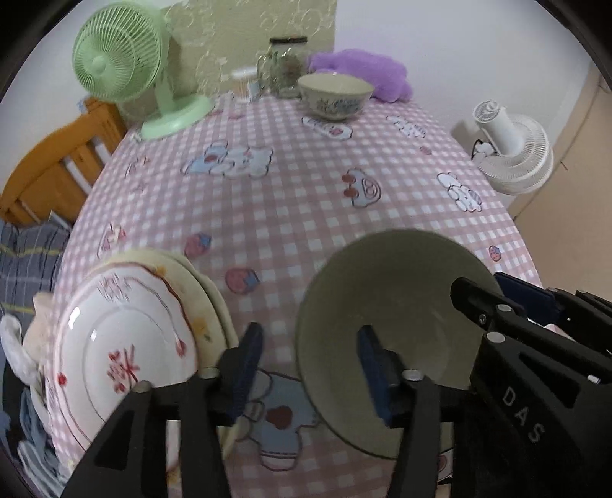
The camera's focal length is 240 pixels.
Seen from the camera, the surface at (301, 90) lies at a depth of 11 in.
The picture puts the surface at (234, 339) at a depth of 6 in.
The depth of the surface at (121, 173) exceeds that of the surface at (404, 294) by 6 in.
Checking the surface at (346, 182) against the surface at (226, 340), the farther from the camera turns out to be the surface at (346, 182).
